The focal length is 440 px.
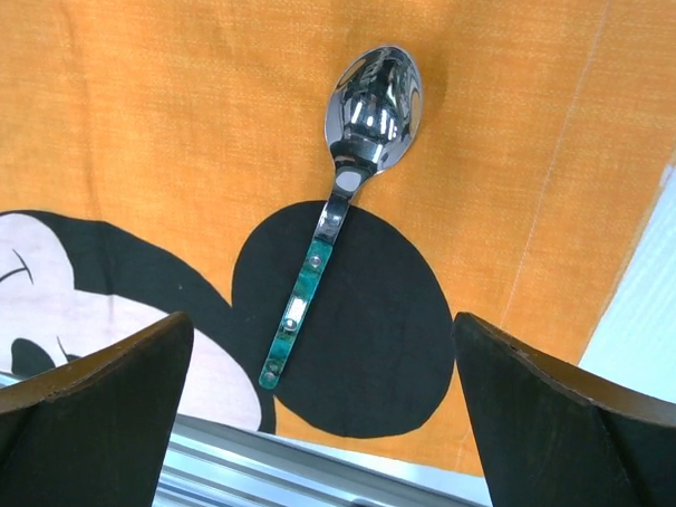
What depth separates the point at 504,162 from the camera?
20.4cm

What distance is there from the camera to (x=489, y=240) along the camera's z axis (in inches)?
8.69

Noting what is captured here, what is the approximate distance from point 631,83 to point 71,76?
262 mm

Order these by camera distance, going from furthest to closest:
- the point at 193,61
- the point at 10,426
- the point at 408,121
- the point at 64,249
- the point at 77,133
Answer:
the point at 64,249, the point at 77,133, the point at 193,61, the point at 408,121, the point at 10,426

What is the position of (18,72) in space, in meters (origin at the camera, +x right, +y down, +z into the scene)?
(-0.167, -0.095, 0.225)

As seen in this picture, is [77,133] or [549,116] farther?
[77,133]

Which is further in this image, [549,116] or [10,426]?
[549,116]

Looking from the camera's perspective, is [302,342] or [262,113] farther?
[302,342]

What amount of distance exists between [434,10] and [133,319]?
9.82 inches

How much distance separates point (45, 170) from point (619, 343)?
336 millimetres

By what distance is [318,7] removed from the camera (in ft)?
0.618

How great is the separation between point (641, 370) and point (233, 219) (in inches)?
9.46

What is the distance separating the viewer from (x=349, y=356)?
0.266 m

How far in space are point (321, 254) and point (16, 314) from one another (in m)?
0.233

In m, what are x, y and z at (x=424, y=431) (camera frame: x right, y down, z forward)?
(0.056, 0.115, 0.281)

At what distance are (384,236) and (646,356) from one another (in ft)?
0.518

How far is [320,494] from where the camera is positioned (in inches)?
13.03

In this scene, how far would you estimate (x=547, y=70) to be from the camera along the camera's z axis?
18.4cm

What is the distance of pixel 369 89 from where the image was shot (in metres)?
0.176

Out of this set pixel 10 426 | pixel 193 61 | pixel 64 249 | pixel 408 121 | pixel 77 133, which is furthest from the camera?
pixel 64 249

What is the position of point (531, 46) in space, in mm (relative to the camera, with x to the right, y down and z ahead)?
(80, -85, 181)

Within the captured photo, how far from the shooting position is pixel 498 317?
0.779 ft

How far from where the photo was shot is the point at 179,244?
25.4 cm
